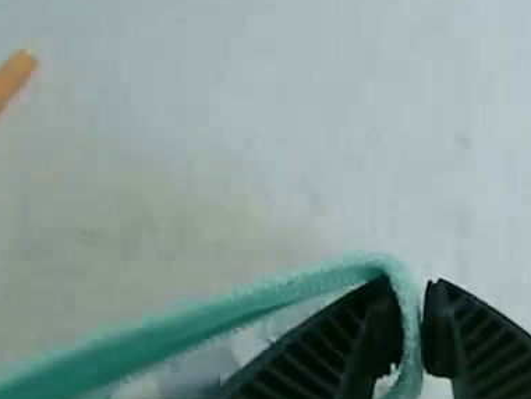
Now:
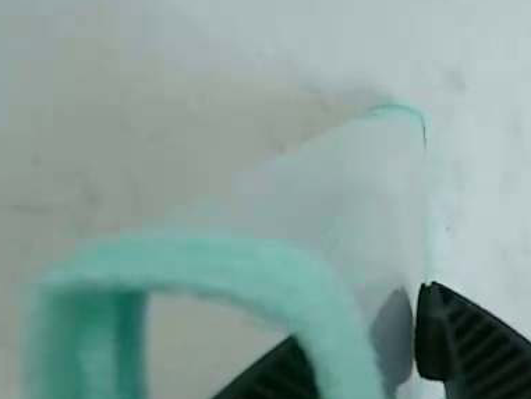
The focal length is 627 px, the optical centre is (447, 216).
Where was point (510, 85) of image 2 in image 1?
[517, 164]
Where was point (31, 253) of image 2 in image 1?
[92, 280]
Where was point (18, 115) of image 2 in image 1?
[104, 163]
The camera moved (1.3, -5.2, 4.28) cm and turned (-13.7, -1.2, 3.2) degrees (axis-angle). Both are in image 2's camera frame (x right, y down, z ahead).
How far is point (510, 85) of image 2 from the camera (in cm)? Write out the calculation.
Same point in image 1: (517, 164)
Lens distortion: small
With the camera's turn undone = (517, 164) rotated by (13.7, 1.2, -3.2) degrees = (527, 2)
Disparity in y = 2 − 85 = -83 px
Pixels from centre = 2 − 216 = -214 px
Depth = (focal length × move down − pixels from centre × move ahead) / disparity = (627 × (-5.2) − (-214) × 4.28) / (-83) = (-3260.4 − (-915.92)) / (-83) = -2344.48 / (-83) = 28.2 cm
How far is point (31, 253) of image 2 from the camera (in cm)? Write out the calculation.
Same point in image 1: (92, 280)
Lens distortion: small
With the camera's turn undone = (92, 280) rotated by (13.7, 1.2, -3.2) degrees = (109, 149)
Disparity in y = 149 − 253 = -104 px
Pixels from centre = 149 − 216 = -67 px
Depth = (focal length × move down − pixels from centre × move ahead) / disparity = (627 × (-5.2) − (-67) × 4.28) / (-104) = (-3260.4 − (-286.76)) / (-104) = -2973.64 / (-104) = 28.6 cm
